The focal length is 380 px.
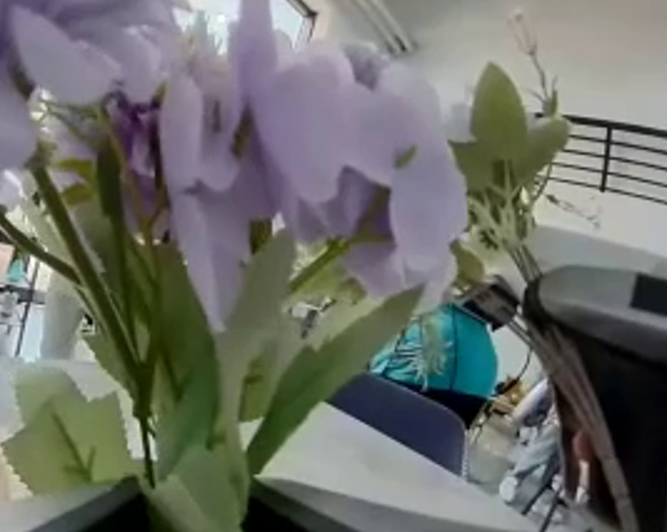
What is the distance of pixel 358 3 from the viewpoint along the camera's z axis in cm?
486.2

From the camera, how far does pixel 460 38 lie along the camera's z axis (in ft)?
16.95

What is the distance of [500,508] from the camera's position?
0.60 meters

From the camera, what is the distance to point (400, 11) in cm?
555.2

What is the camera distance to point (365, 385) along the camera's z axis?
0.87m
